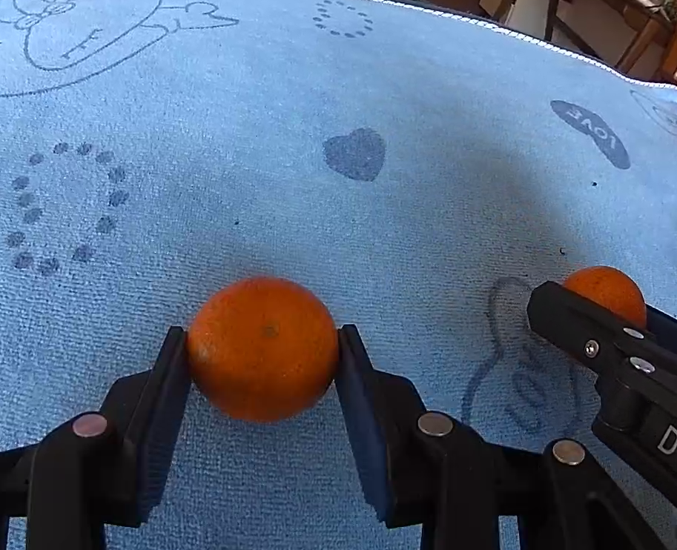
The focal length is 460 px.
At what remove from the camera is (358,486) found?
4.96 inches

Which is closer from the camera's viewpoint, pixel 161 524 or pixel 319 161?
pixel 161 524

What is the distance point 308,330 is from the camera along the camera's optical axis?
0.11m

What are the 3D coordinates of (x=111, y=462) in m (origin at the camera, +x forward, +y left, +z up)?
(0.070, 0.039, -0.035)

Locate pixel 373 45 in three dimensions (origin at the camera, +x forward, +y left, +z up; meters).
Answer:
(0.289, -0.029, 0.157)

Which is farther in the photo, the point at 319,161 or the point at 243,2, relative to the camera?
the point at 243,2

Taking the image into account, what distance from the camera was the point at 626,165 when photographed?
11.10 inches

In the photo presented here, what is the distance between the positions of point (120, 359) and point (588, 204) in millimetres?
251

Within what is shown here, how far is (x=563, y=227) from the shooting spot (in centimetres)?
22.1

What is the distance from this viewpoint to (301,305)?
114 mm

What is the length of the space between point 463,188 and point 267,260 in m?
0.11

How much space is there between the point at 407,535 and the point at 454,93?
25.1 cm

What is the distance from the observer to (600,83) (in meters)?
0.38

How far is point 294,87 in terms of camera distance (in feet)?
0.74

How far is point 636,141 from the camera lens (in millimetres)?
313

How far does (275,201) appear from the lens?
0.585 ft

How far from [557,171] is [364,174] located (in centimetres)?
13.2

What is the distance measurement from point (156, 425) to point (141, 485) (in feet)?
0.05

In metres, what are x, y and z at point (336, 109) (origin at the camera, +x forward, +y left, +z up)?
(0.225, 0.000, 0.085)

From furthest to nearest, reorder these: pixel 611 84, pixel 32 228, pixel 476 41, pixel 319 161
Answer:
pixel 611 84 → pixel 476 41 → pixel 319 161 → pixel 32 228

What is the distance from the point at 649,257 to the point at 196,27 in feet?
1.02

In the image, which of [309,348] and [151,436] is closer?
[151,436]

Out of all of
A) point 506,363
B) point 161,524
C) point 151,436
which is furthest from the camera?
point 506,363
